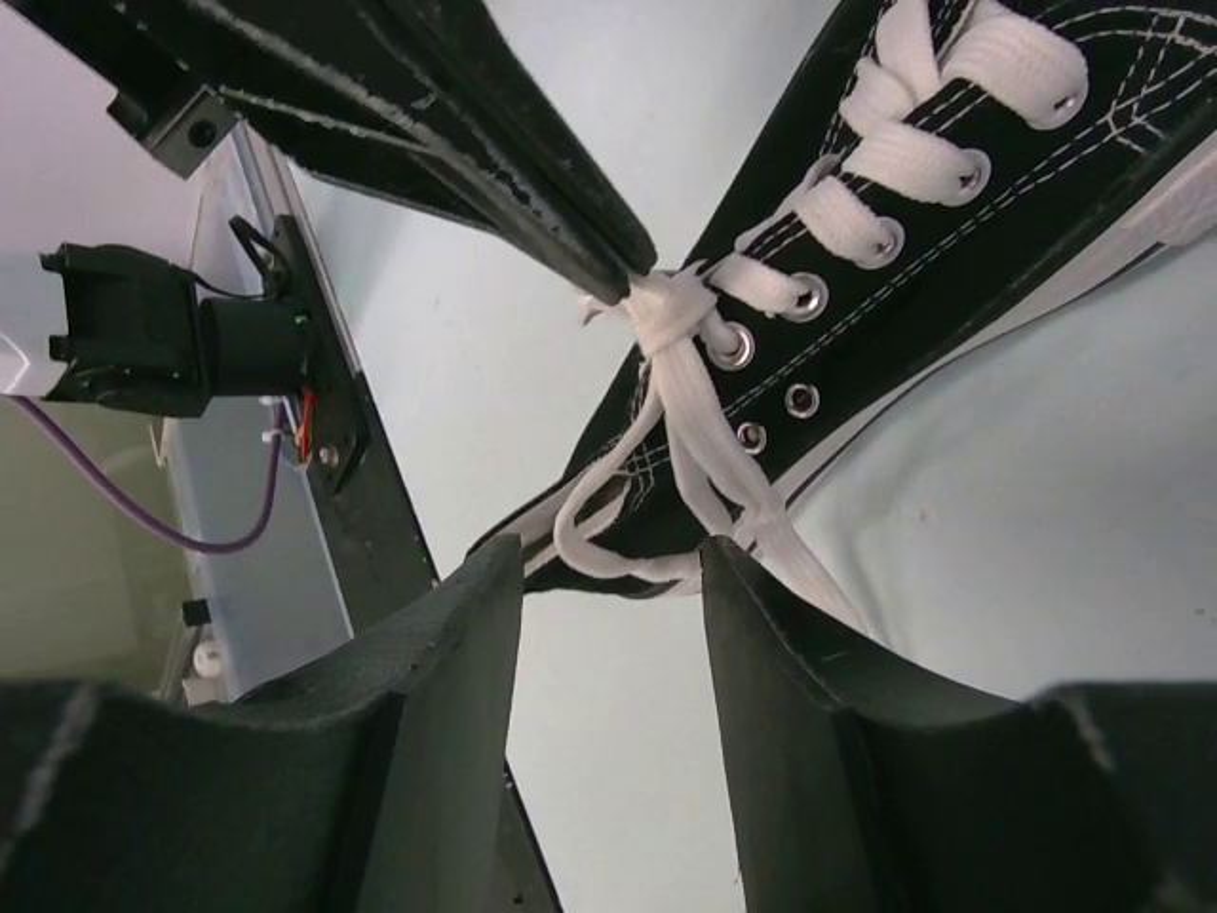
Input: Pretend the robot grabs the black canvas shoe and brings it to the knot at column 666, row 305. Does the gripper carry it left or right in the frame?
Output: left
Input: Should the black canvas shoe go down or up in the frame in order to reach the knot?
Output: down
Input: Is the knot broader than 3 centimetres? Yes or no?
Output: No.
